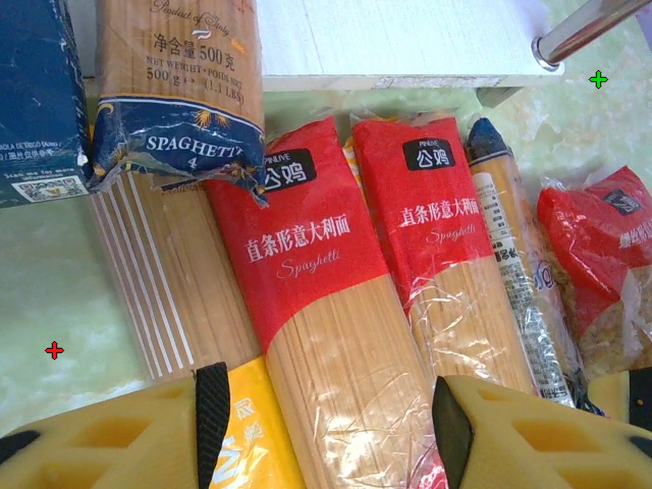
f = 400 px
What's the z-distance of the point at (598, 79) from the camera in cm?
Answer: about 47.3 centimeters
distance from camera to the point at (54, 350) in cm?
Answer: about 20.5 centimeters
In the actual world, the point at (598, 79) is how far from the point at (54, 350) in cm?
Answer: about 59.3 centimeters
